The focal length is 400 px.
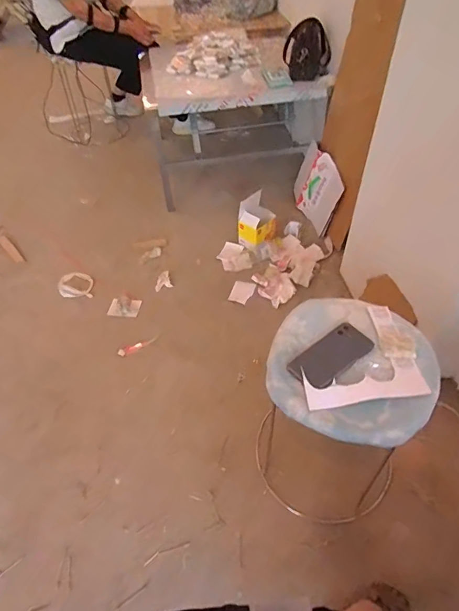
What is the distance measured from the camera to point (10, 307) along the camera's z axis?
1.403 meters

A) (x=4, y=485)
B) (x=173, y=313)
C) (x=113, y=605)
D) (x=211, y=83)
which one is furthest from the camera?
(x=211, y=83)

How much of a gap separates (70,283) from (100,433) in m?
0.608

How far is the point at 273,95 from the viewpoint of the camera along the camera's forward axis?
1.492 meters

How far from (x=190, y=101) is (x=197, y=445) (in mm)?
1171

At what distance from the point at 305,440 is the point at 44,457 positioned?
687mm

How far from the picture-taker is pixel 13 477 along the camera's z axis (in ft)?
3.402

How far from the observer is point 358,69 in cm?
132.2

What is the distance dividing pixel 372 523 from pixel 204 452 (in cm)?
43.7

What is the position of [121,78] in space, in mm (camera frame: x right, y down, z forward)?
(-550, -1161, 2067)

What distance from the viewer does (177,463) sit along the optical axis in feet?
3.459

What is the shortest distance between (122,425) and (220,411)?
0.275 metres

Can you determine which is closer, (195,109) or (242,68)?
(195,109)

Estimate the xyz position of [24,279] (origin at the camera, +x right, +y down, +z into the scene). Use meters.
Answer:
(-0.750, -0.097, 1.482)

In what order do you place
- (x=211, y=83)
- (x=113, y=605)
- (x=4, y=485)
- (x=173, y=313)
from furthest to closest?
(x=211, y=83) → (x=173, y=313) → (x=4, y=485) → (x=113, y=605)

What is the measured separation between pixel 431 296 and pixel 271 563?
806mm

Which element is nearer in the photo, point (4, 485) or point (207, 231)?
point (4, 485)

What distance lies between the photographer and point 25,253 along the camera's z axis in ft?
5.143

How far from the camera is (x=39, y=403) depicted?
117.1 cm

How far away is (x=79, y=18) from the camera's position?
1.687 meters

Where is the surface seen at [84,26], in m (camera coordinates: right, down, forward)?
(-0.618, -1.193, 1.726)

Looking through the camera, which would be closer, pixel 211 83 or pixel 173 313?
pixel 173 313

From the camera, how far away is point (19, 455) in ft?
3.523
